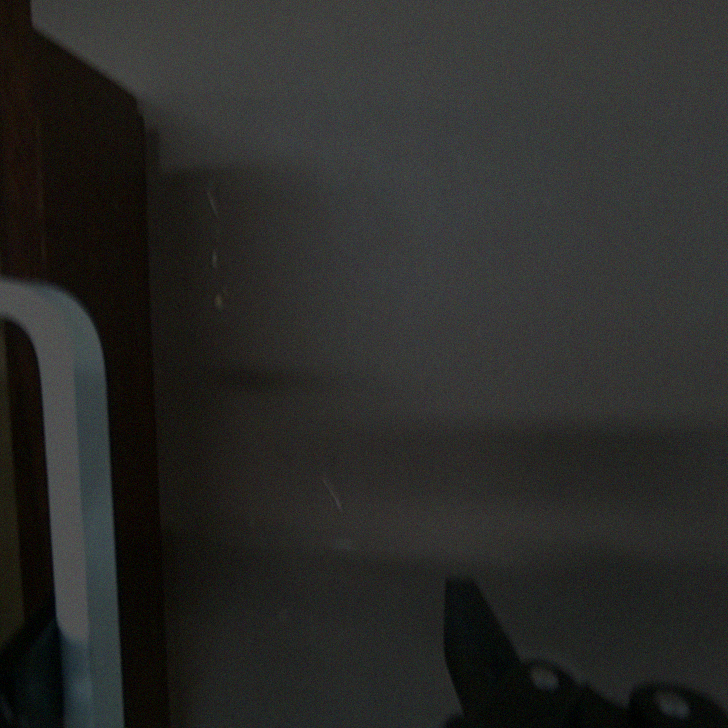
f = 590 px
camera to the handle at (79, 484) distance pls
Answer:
121mm
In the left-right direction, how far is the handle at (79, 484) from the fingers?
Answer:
left: 37mm
